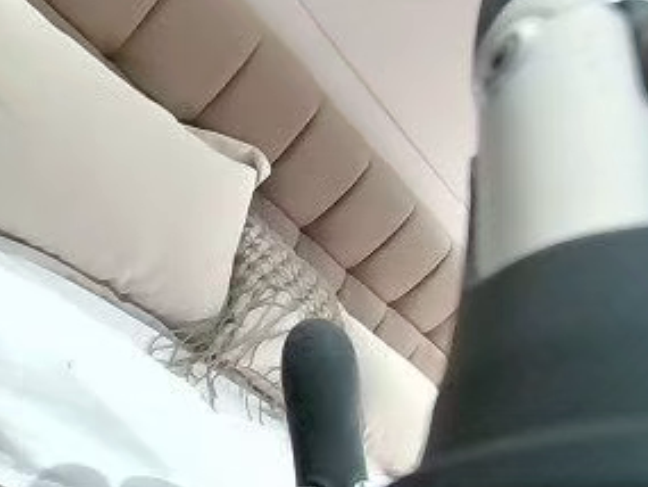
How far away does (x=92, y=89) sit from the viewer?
95.0cm

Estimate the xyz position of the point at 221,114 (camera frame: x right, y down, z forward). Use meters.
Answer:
(-0.179, -0.219, 1.256)

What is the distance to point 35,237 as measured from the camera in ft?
2.711

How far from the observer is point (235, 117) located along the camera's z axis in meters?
1.270

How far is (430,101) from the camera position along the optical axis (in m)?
1.666

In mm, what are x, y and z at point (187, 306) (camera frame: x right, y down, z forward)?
(-197, 91, 1022)

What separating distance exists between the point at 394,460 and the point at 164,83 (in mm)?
819

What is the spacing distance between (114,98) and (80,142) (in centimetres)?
12.4

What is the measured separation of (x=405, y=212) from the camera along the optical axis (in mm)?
1604

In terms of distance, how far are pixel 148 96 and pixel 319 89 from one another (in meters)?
0.348

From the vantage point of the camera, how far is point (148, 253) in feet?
3.146

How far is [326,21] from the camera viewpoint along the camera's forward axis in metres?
1.443

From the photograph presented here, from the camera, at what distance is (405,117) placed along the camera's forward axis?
1668 millimetres

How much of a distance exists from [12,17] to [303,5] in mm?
641

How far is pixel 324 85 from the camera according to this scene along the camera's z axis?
4.987 feet

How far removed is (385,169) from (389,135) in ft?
0.499

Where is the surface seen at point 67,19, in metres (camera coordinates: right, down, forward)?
(-0.374, -0.328, 1.035)
